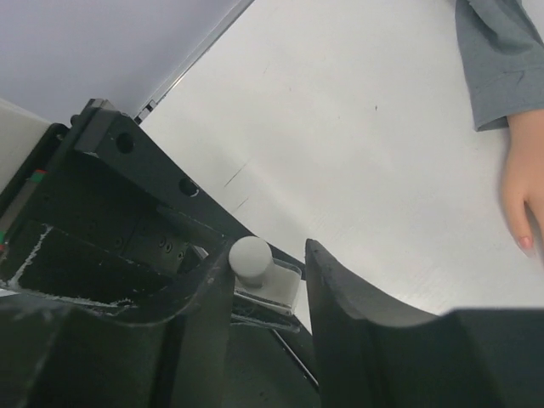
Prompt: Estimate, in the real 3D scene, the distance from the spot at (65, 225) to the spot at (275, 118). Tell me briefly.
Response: About 41.0 cm, straight-line.

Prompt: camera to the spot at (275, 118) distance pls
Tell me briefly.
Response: Roughly 49.5 cm from the viewpoint.

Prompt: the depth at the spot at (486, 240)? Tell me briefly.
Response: About 37.6 cm.

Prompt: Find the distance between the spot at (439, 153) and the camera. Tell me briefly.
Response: Roughly 41.1 cm.

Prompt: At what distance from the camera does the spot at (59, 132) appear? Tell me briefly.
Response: The spot at (59, 132) sits about 12.4 cm away.

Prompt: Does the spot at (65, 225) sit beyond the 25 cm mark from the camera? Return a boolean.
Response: False

